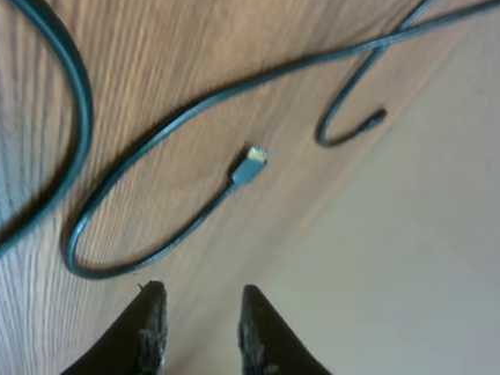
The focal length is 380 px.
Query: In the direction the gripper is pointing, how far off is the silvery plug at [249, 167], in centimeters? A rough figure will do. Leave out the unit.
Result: 13
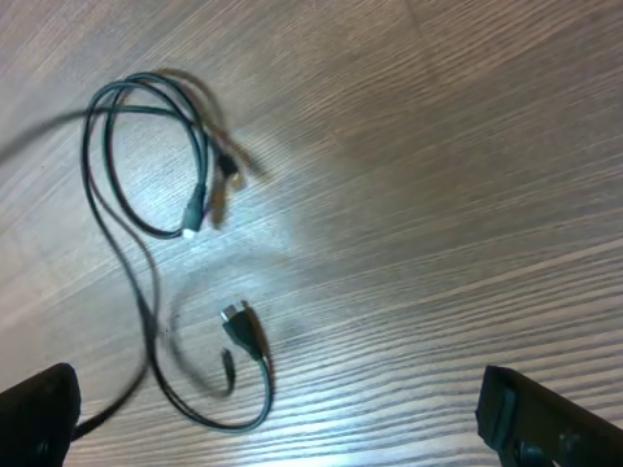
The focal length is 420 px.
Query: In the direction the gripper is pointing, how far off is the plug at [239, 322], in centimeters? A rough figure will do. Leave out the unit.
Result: 22
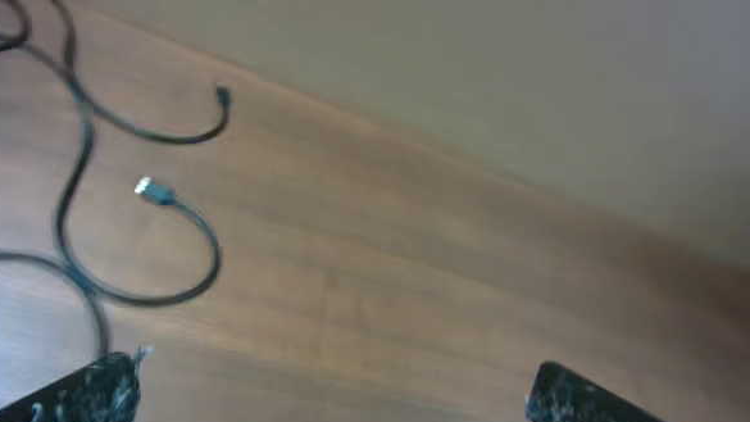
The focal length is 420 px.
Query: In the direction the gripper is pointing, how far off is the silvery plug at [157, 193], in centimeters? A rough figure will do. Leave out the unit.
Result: 27
